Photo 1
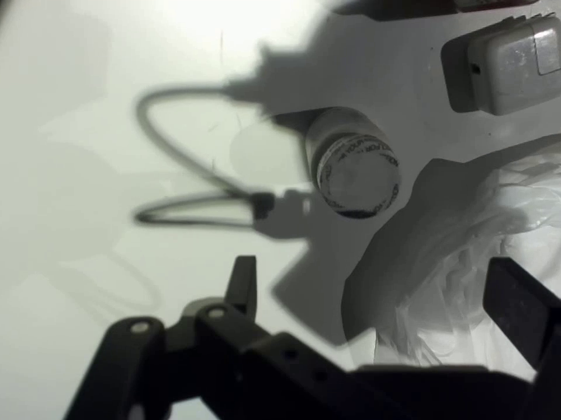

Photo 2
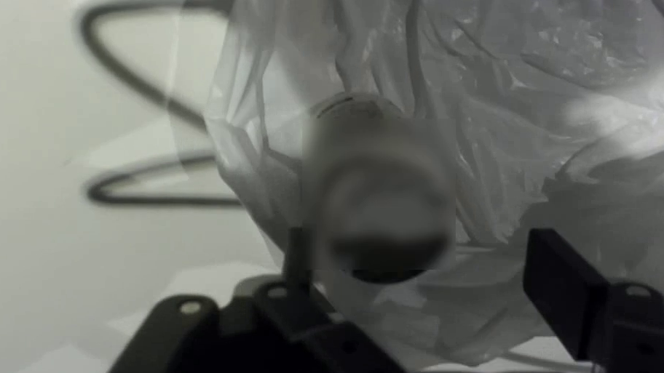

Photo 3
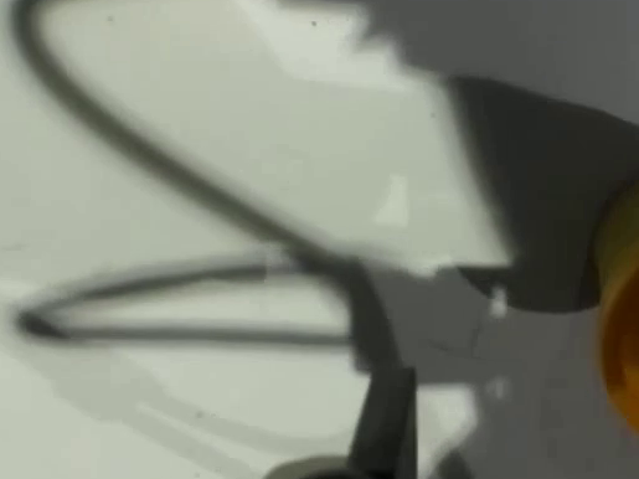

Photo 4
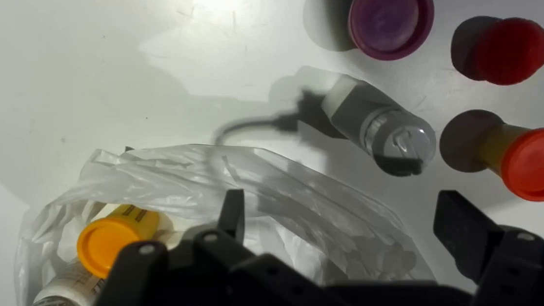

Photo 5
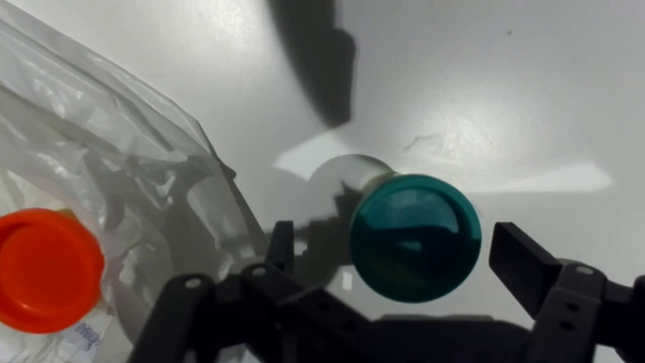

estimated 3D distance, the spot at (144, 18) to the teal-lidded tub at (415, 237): 6 in.
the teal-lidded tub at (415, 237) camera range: 6 in.
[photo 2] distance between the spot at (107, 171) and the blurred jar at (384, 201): 6 in.
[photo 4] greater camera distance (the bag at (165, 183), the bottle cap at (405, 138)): The bag.
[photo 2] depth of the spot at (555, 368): 13 in.
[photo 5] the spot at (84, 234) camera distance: 6 in.
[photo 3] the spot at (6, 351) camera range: 9 in.
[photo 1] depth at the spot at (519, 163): 11 in.
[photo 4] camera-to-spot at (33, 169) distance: 12 in.
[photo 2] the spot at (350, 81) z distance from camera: 9 in.
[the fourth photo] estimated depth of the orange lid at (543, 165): 10 in.
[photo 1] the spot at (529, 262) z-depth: 12 in.
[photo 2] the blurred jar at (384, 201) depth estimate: 6 in.
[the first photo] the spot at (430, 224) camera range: 12 in.
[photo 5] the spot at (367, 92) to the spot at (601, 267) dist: 6 in.
